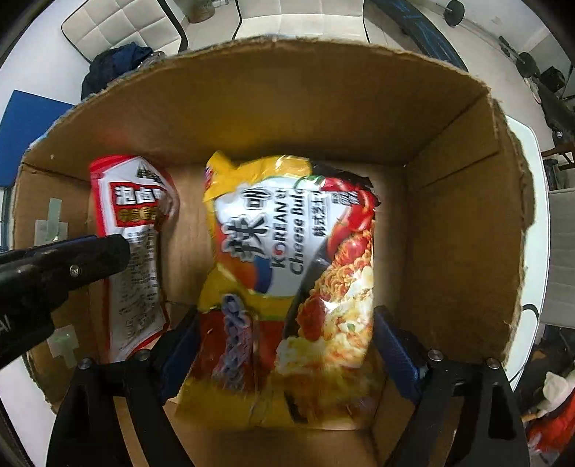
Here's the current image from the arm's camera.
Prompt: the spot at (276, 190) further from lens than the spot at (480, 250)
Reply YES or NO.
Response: YES

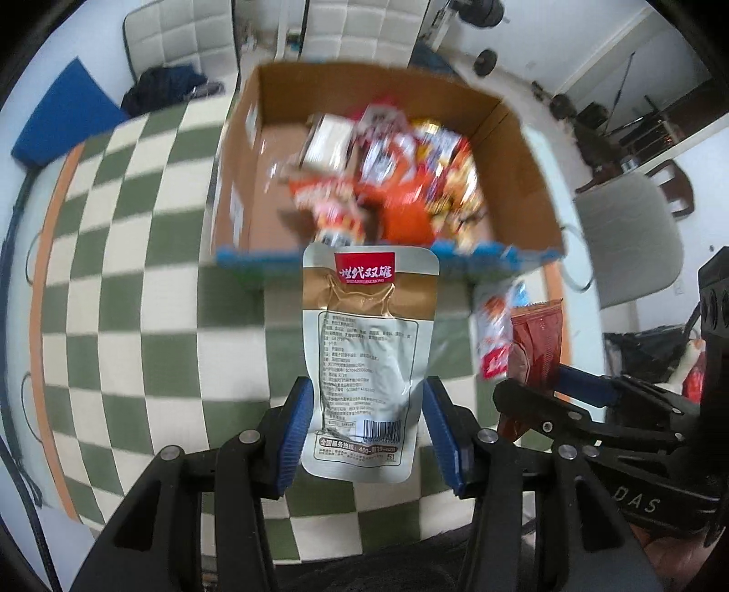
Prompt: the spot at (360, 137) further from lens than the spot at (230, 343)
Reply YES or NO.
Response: YES

